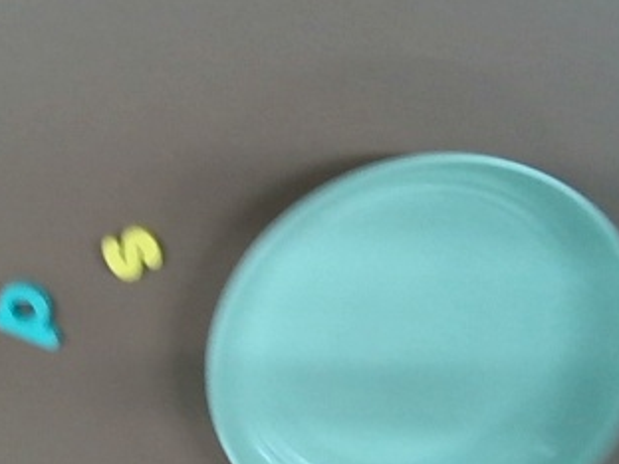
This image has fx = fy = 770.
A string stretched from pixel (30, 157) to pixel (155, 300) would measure 3.4 in.
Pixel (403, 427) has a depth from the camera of 15.3 in.
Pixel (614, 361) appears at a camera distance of 14.9 in.
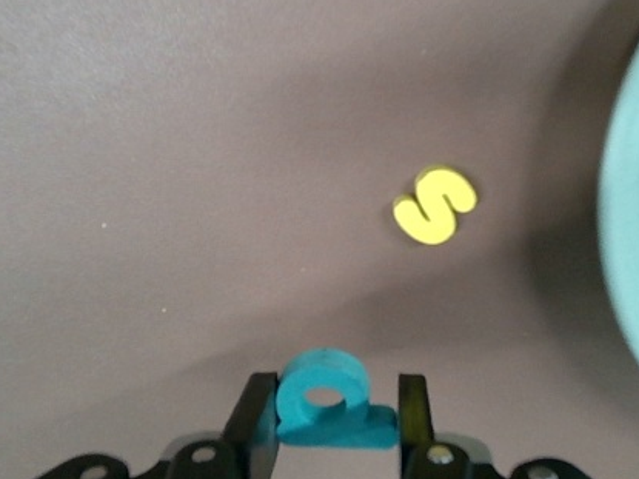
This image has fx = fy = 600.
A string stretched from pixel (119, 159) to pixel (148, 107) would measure 0.8 in.
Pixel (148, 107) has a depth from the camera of 7.4 in.
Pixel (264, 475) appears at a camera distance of 5.9 in.
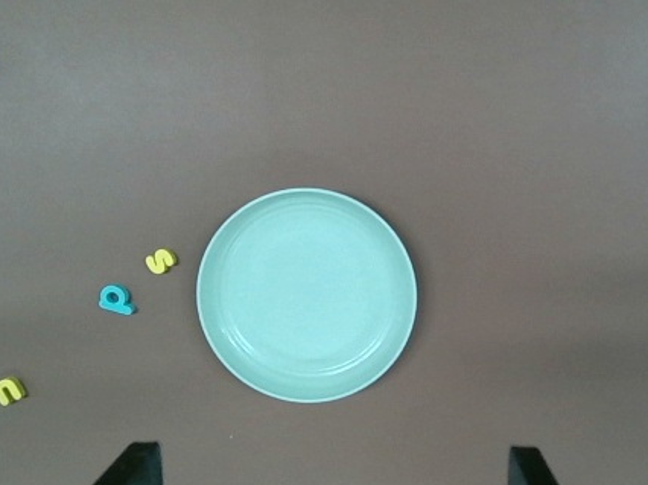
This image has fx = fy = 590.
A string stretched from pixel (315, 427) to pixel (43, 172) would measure 13.9 in.
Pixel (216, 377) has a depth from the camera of 22.9 in.
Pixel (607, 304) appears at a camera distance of 20.8 in.
